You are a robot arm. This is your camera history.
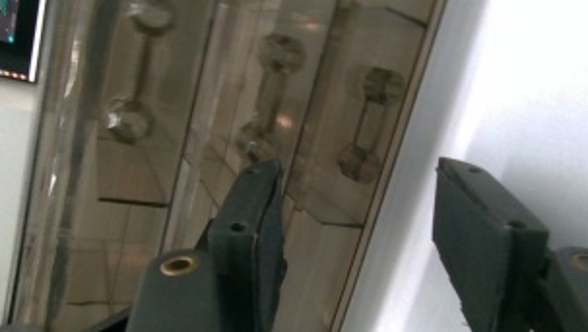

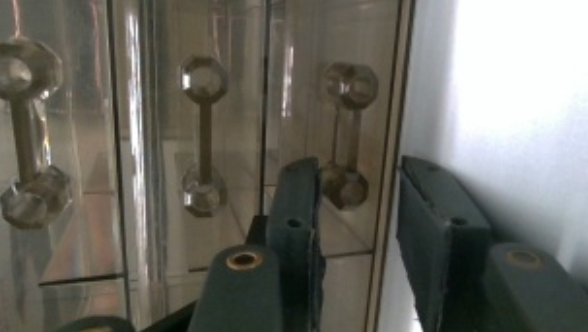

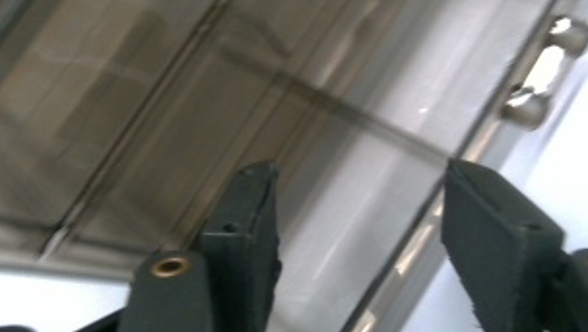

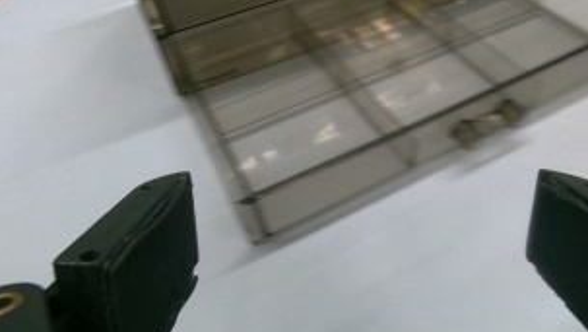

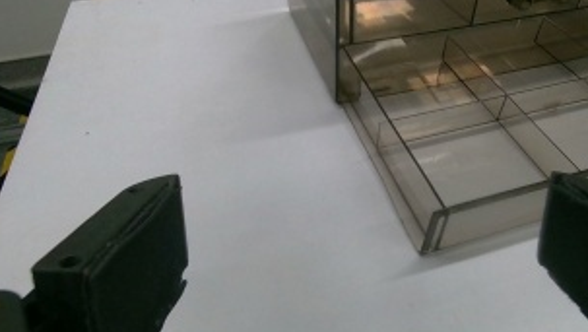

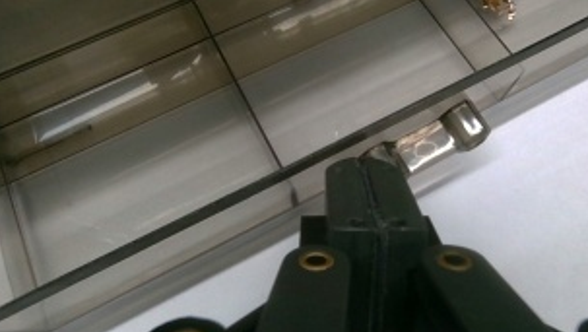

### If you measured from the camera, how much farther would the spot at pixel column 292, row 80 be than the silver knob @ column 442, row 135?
Depth difference is 4.1 cm.

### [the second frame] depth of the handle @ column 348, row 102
Approximately 10.2 cm.

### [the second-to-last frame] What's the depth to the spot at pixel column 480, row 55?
The depth is 25.0 cm.

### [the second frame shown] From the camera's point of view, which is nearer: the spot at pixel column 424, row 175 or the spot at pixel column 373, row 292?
Closer: the spot at pixel column 424, row 175

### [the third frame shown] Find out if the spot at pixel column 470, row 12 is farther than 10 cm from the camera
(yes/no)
yes

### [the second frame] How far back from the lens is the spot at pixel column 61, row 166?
9.2 cm from the camera.

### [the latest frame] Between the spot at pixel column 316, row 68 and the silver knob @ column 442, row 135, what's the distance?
My estimate is 5.6 cm.

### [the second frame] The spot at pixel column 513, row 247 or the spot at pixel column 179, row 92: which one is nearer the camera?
Looks like the spot at pixel column 513, row 247.

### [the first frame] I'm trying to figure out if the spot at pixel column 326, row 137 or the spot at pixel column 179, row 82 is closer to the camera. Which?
It looks like the spot at pixel column 179, row 82 is nearer.

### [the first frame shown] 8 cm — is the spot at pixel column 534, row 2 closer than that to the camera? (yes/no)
no

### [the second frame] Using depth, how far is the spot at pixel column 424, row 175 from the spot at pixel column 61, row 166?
It's about 7.7 cm.

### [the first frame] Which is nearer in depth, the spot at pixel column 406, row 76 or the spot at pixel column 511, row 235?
The spot at pixel column 511, row 235 is the nearer one.

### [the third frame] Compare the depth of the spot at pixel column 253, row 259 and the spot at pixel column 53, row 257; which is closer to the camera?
The spot at pixel column 253, row 259.

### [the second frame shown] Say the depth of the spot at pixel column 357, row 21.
It's about 10.2 cm away.

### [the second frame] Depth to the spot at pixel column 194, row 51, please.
I'd estimate 9.4 cm.

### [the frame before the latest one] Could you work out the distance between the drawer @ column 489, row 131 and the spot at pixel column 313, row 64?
Roughly 12.1 cm.

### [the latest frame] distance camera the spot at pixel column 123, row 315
I'd estimate 11.7 cm.

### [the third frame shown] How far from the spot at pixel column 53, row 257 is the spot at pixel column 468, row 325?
Somewhere around 11.3 cm.

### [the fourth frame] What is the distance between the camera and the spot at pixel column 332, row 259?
Maybe 16.8 cm.

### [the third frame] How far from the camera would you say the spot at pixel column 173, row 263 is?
Depth: 7.0 cm.

